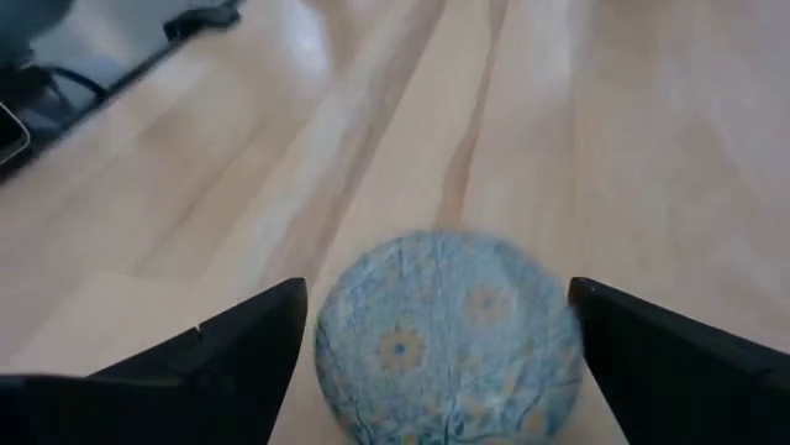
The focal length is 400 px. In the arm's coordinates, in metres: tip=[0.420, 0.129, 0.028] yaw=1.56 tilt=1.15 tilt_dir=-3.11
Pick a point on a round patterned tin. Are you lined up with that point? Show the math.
Round patterned tin: pixel (451, 334)
Where the gripper would land, going straight down: (435, 294)
Error right in the picture ≈ 0.002 m
Error up in the picture ≈ -0.021 m
Picture right, in the arm's axes = (cos(yaw), sin(yaw)) = (cos(1.56), sin(1.56)) = (0.011, 1.000)
Picture up, in the arm's axes = (-sin(yaw), cos(yaw)) = (-1.000, 0.011)
Move = error right × picture right + error up × picture up = 0.002 × (0.011, 1.000) + (-0.021) × (-1.000, 0.011) = (0.021, 0.002) m
Target = tip + move = (0.420, 0.129) + (0.021, 0.002) = (0.441, 0.131) m
Length of the move = √(0.021² + 0.002²) = 0.021 m
Lined up (within 0.02 m)? 0.021 ≥ 0.02, so no
